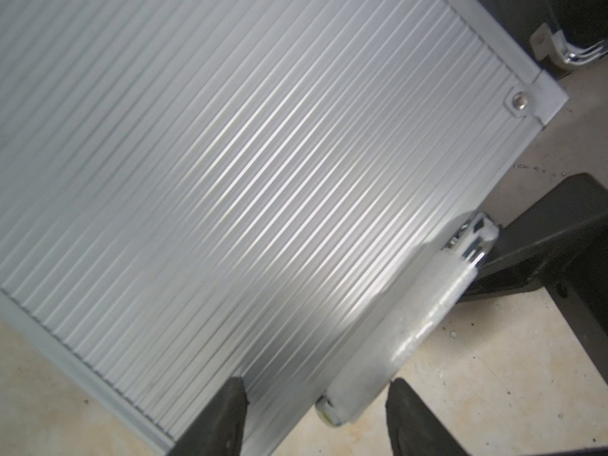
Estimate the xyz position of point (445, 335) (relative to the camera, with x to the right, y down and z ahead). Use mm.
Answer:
(90, 64, 157)

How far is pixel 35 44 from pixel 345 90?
11.4cm

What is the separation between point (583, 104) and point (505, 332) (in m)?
0.143

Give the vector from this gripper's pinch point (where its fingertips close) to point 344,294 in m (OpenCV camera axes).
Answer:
(0.013, -0.032, 0.000)

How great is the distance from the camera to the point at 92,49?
0.098 meters

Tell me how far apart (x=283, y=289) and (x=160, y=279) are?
0.150 ft

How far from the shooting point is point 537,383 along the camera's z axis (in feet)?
0.514

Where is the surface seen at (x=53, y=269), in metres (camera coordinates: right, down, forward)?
(-0.093, 0.015, 0.096)

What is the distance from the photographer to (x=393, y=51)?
9.6cm

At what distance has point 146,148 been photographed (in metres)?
0.097

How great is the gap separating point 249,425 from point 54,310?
8.3cm

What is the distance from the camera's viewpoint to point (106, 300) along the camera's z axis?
9.5 cm

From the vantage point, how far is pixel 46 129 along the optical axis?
0.320ft

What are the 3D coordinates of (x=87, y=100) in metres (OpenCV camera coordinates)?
(-0.079, -0.043, 0.098)

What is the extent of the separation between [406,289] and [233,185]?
0.073m

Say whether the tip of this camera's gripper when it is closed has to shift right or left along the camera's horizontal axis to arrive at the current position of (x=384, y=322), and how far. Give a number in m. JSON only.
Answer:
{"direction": "right", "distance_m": 0.027}

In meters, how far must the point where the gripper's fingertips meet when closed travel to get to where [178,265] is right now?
0.064

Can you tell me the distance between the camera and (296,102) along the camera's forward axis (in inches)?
3.78

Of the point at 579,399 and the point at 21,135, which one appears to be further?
the point at 579,399

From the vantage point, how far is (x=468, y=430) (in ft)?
0.510

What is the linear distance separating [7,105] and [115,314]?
82 millimetres

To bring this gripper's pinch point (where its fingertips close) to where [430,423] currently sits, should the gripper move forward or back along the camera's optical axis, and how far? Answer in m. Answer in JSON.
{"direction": "back", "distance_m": 0.025}

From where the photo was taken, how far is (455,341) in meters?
0.157

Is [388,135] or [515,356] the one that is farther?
[515,356]

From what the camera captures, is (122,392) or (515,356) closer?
(122,392)
